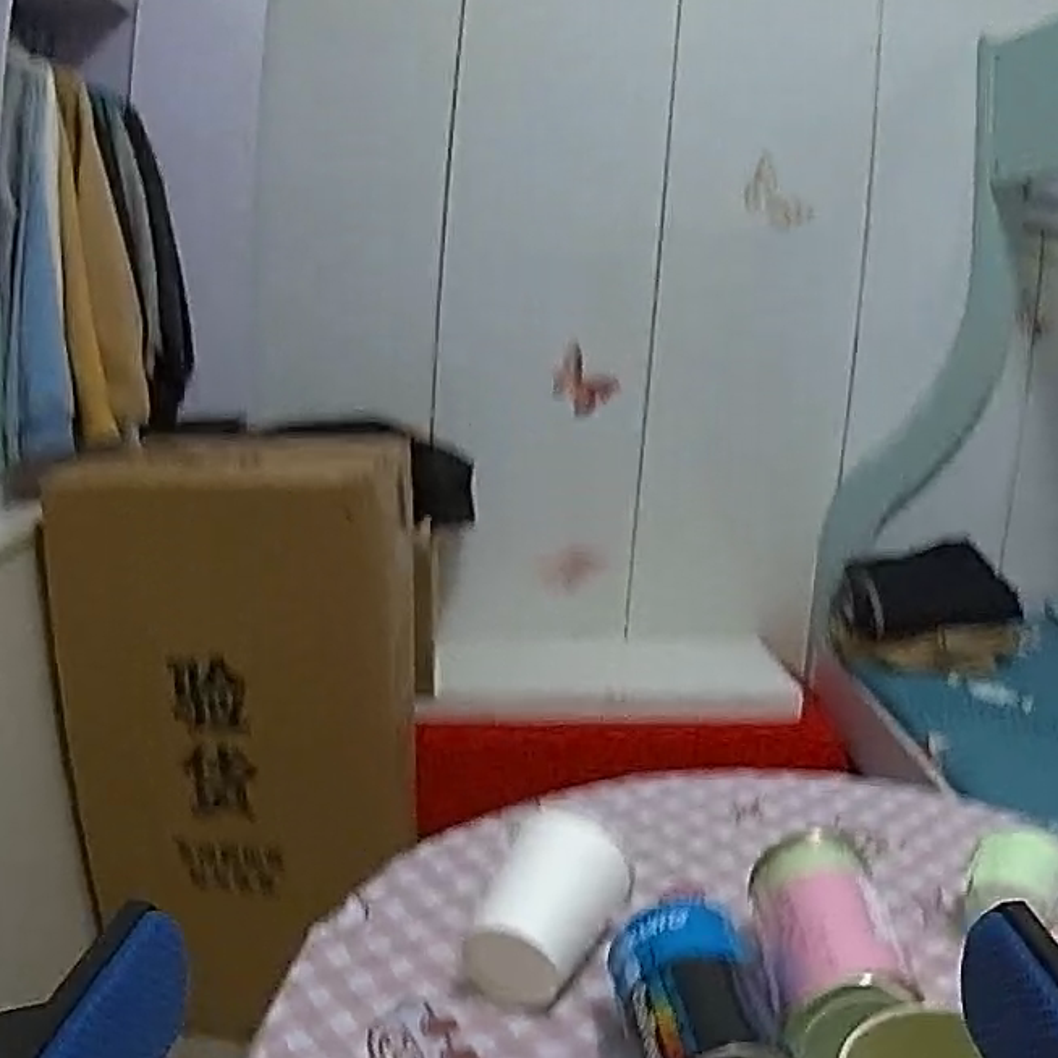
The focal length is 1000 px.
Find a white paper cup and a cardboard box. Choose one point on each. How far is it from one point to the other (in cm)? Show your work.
White paper cup: at (568, 877), depth ≈ 48.2 cm
Cardboard box: at (227, 592), depth ≈ 112.2 cm
Offset in the image plane ≈ 44.0 cm
Depth offset = 112.2 − 48.2 = 64.0 cm
Distance = √(offset in the image plane² + depth offset²) = √(44.0² + 64.0²) = 77.7 cm
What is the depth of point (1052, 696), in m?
1.623
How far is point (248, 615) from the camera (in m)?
1.136
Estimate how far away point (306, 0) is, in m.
1.514
